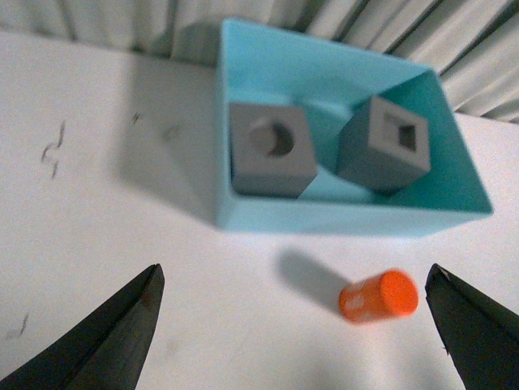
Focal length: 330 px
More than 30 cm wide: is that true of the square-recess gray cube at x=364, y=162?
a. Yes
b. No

b. No

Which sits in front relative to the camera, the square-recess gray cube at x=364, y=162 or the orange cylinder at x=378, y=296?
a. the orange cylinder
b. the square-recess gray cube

a. the orange cylinder

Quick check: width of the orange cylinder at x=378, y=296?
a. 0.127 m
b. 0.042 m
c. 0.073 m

b. 0.042 m

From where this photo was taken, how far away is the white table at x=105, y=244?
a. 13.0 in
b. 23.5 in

a. 13.0 in

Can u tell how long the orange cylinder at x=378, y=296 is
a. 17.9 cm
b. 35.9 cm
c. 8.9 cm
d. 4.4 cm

c. 8.9 cm

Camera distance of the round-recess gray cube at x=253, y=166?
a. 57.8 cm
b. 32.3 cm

b. 32.3 cm

